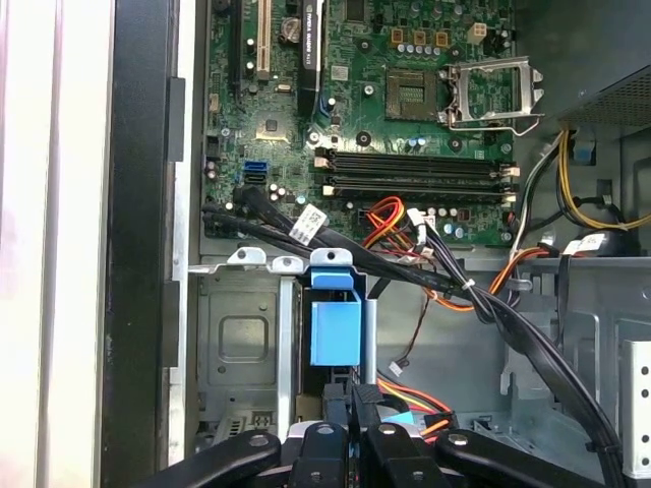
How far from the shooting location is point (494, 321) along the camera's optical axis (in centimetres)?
26.2

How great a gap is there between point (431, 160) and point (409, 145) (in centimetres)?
2.0

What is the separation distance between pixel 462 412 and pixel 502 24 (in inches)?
12.69

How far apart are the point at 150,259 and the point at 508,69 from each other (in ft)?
1.047

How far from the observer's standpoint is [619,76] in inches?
9.30

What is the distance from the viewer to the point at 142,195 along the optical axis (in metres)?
0.143

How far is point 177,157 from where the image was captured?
0.492 feet

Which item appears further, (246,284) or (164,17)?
(246,284)

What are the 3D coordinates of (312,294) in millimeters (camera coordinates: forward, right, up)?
(169, -4, -19)

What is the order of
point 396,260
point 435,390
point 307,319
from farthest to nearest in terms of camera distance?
point 435,390
point 396,260
point 307,319

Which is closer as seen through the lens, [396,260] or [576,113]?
[396,260]

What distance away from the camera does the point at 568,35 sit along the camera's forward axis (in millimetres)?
279

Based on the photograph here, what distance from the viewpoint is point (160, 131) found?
144 mm

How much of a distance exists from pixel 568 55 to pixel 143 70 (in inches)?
11.01

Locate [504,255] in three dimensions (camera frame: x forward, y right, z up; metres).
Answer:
(0.333, 0.150, -0.006)

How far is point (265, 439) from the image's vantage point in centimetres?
10.4

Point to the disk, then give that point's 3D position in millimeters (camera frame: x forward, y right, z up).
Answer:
(335, 325), at (166, 5, -32)

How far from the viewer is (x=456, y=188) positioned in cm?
31.1
